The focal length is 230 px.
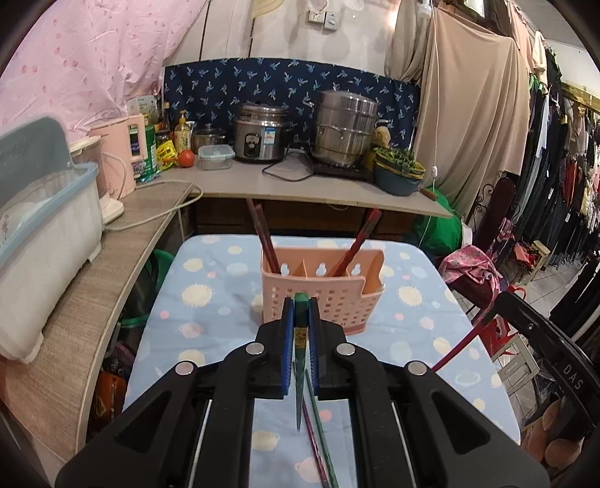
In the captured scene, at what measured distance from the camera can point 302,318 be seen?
11.3 centimetres

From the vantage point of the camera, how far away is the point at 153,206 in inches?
21.01

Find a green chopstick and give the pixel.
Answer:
(299, 360)

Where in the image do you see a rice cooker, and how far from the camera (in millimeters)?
(261, 137), 891 millimeters

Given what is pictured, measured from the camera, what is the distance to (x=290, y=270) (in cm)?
35.7

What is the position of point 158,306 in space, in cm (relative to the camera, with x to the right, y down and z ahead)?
(-27.4, 12.1, 37.2)

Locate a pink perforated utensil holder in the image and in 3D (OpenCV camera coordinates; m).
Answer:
[326, 297], at (0.036, 0.074, 0.310)

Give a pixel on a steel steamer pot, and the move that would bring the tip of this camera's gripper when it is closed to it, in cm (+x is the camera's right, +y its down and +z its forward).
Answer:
[345,130], offset (17.9, -48.5, 69.9)

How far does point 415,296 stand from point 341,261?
0.821 ft

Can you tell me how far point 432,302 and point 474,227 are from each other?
120.1cm

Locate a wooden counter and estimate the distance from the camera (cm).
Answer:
[323,188], 84.3 cm

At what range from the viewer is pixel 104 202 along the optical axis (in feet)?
1.448

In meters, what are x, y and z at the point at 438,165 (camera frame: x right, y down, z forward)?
(0.845, -0.479, 1.180)

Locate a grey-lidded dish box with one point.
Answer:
[41, 210]

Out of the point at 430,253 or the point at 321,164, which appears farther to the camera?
the point at 430,253

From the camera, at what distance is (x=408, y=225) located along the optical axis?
102.4 cm

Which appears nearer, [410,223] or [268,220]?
[268,220]

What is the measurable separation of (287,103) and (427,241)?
1.030 m

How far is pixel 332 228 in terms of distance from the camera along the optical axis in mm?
978

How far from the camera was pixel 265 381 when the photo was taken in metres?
0.067

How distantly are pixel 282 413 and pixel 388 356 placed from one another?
0.204 m

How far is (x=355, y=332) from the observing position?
0.385 metres

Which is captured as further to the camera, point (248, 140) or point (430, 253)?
point (430, 253)
